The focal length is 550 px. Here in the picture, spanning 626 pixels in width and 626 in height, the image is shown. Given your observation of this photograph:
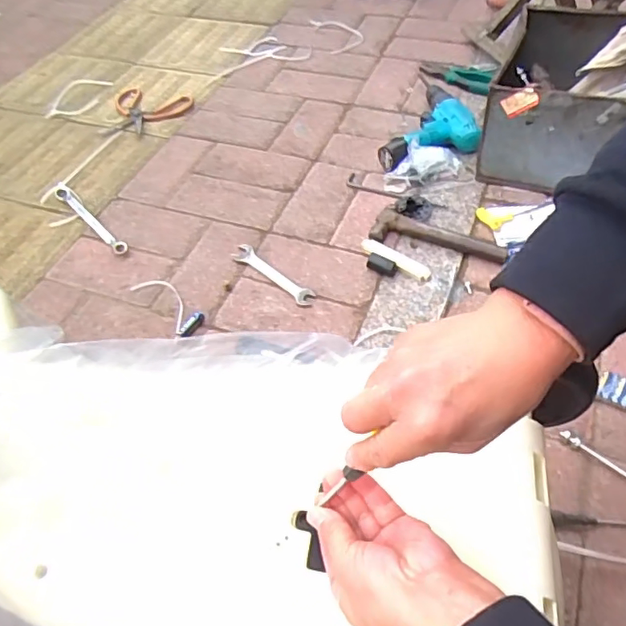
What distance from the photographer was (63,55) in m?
1.17

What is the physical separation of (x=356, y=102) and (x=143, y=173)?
1.413ft

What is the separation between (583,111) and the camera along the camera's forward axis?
76.2 cm

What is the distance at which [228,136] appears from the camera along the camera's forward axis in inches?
39.77

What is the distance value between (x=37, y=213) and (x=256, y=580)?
29.00 inches

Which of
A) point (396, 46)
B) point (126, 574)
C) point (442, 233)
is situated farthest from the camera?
point (396, 46)

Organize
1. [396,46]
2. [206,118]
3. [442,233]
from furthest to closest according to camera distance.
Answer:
[396,46] > [206,118] > [442,233]

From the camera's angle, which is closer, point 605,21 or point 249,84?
point 605,21

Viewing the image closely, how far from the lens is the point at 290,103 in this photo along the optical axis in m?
1.06

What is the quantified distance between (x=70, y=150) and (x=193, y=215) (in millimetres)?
298

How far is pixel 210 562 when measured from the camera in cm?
37.5

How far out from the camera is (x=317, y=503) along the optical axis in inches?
15.03

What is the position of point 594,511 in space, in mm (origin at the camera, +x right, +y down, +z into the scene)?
(293, 207, 568)

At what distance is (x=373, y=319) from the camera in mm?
745

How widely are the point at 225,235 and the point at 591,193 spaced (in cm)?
62.5

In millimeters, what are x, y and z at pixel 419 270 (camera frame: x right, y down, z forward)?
(153, -62, 785)

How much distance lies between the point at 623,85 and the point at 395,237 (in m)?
0.42

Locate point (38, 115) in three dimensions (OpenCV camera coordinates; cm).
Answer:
(-52.4, -37.7, 104.2)

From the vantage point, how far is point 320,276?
783 mm

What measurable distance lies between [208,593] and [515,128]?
2.466 feet

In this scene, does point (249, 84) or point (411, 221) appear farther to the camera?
point (249, 84)

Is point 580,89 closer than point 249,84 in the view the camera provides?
Yes

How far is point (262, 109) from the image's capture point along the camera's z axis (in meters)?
1.06
